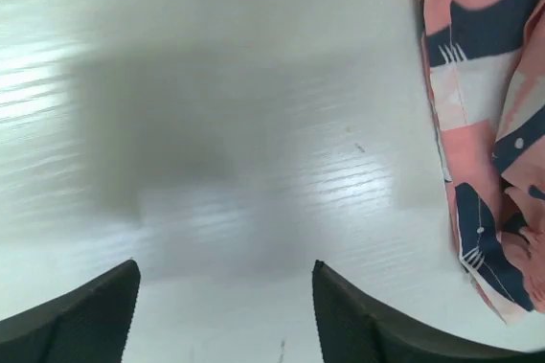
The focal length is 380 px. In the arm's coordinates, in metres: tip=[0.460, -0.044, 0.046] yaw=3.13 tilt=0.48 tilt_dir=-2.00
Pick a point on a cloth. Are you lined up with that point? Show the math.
Cloth: pixel (484, 36)
Where the gripper would land: (212, 232)
Error right in the image ≈ 0.115 m
Error up in the image ≈ 0.083 m
Image right, in the arm's axes = (cos(yaw), sin(yaw)) = (cos(3.13), sin(3.13)) = (-1.000, 0.012)
Image up, in the arm's axes = (-sin(yaw), cos(yaw)) = (-0.012, -1.000)
Move = error right × image right + error up × image up = 0.115 × (-1.000, 0.012) + 0.083 × (-0.012, -1.000) = (-0.116, -0.082) m
Target = tip + move = (0.460, -0.044) + (-0.116, -0.082) = (0.344, -0.126) m
Distance to move = √((-0.116)² + (-0.082)²) = 0.142 m
Lined up (within 0.02 m)? 0.142 ≥ 0.02, so no
